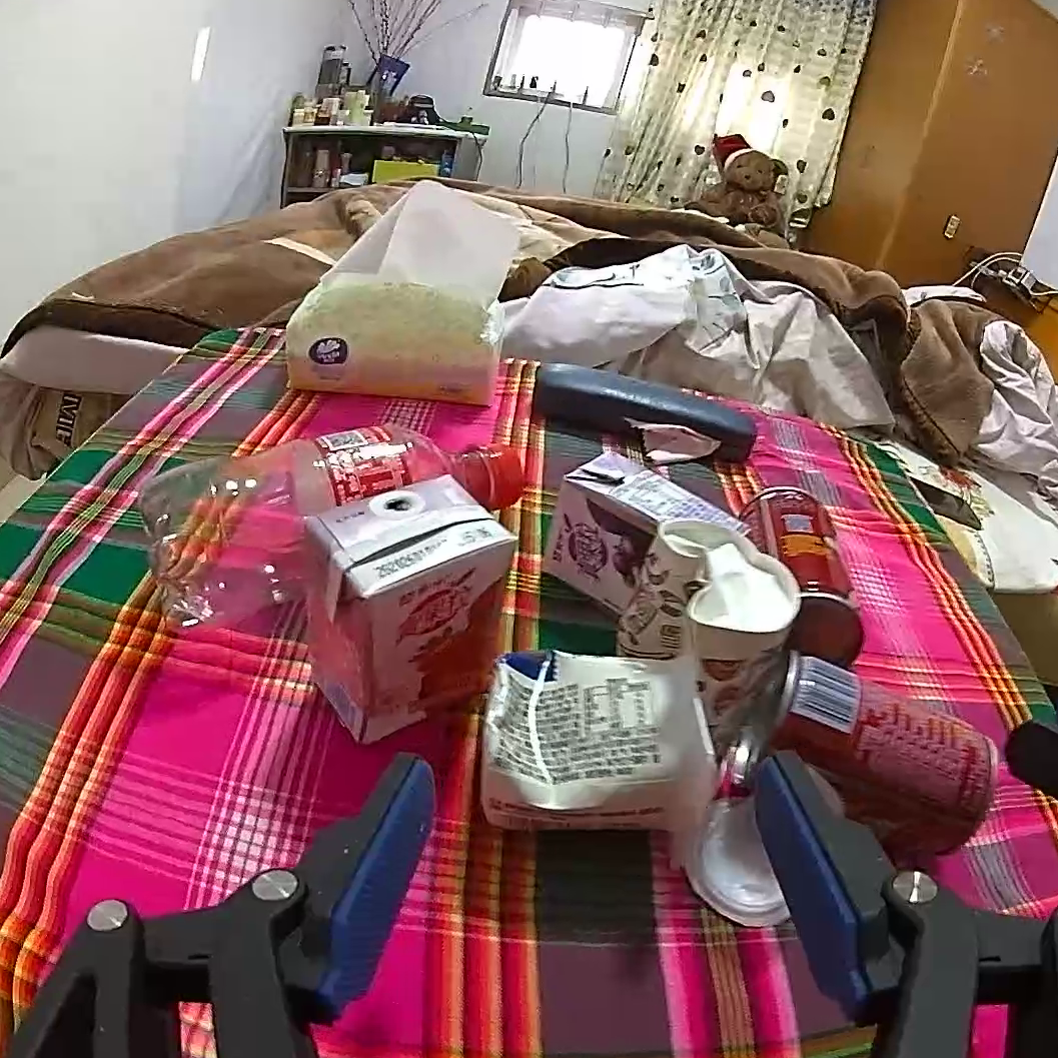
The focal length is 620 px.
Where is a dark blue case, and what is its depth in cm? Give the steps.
Position in the image: (640, 406)
Edge pixels: (533, 392), (755, 431)
Size in the image = √((755 − 533)² + (431 − 392)²) = 225 px
True size ≈ 14.4 cm
Distance = focal length × true size ÷ size in the image = 620 × 14.4 ÷ 225 = 39.7 cm
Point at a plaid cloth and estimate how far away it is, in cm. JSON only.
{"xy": [98, 765], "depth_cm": 14.8}
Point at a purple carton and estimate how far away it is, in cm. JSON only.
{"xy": [603, 534], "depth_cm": 23.9}
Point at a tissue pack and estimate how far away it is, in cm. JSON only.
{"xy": [400, 335], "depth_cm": 33.3}
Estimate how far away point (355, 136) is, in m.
1.724
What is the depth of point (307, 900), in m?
0.071
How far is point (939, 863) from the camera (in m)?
0.196
